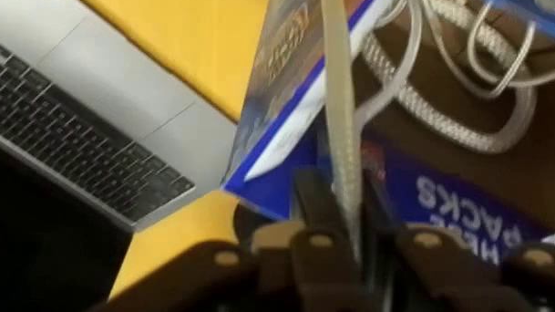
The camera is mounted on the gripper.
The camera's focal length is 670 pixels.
**Question:** how far away is the point at (263, 210) from the camera in this shot
Use a full sentence.
**Answer:** The distance from the camera to the point at (263, 210) is 32.8 centimetres.

**Question:** How far is the point at (96, 187) from me, looking through this camera? Use a full sentence.
**Answer:** The image puts the point at (96, 187) at a depth of 67.3 centimetres.

**Question:** Please report the distance between the lens and the point at (248, 233). Use a full sentence.
**Answer:** The point at (248, 233) appears at a camera distance of 65.9 centimetres.

**Question:** Work out how far the point at (96, 187) is from the point at (248, 233). Use a full sentence.
**Answer:** The vector from the point at (96, 187) to the point at (248, 233) has a length of 16.3 centimetres.

**Question:** Which lies at a shorter distance from the camera: the point at (164, 65) or the point at (199, 289)? Use a full sentence.
**Answer:** The point at (164, 65) and the point at (199, 289) differ in depth, and the closer of them is the point at (199, 289).

**Question:** Depth to the point at (36, 173), please. Use a full sentence.
**Answer:** The point at (36, 173) sits 66.3 centimetres from the camera.

